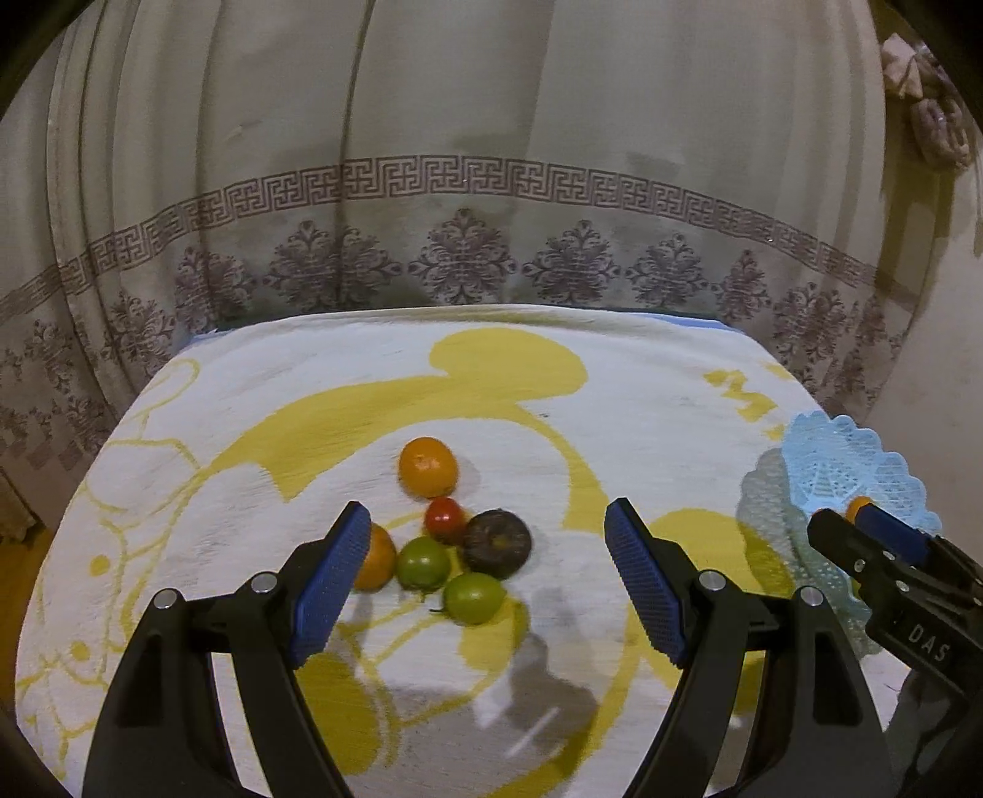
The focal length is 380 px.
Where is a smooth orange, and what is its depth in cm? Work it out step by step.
Pixel: (428, 466)
Endpoints: (398, 467), (458, 467)
Apparent size = 458 - 398 = 60 px
Real size ≈ 3.8 cm
Depth = focal length * real size / apparent size = 380 * 3.8 / 60 = 24.1 cm
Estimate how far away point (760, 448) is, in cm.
27.8
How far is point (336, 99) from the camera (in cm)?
29.5
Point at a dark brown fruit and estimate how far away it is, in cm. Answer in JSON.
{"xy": [496, 547], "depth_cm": 19.5}
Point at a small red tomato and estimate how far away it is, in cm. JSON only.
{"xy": [445, 522], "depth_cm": 20.9}
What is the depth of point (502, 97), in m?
0.326
